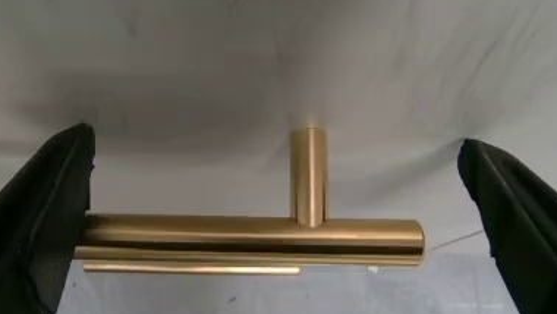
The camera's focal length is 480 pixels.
State how much farther from the camera the surface at 439,288 is than the surface at 107,226. Roughly is fine.
Approximately 429 mm

State how much farther from the camera the surface at 236,304 is than the surface at 324,93. Roughly is fine.
Approximately 409 mm

State how much farther from the camera the surface at 462,302 is than the surface at 371,99. Roughly is fine.
Approximately 427 mm

Looking at this photo, what's the depth of the surface at 3,109? Roughly is fine.
Approximately 123 mm

Distance from the surface at 439,288 to the surface at 3,109? Roughly is fine.
Approximately 520 mm

The surface at 236,304 from the surface at 107,226, distance? Roughly is fine.
Approximately 431 mm

